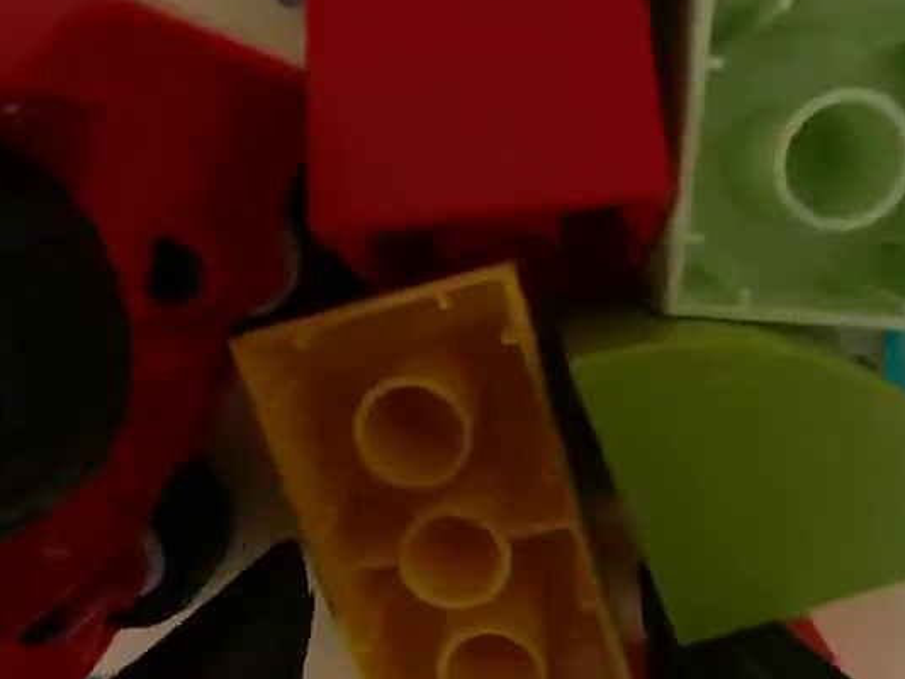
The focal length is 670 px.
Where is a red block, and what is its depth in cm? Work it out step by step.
Pixel: (484, 106)
Edges: (310, 107), (658, 99)
Size in the image = sqrt((658 - 310)^2 + (107 - 99)^2) = 348 px
True size ≈ 3.4 cm
Distance from the camera = focal length * true size / size in the image = 670 * 3.4 / 348 = 6.5 cm
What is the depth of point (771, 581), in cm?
6.8
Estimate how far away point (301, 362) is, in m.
0.07
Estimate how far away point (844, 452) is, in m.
0.07
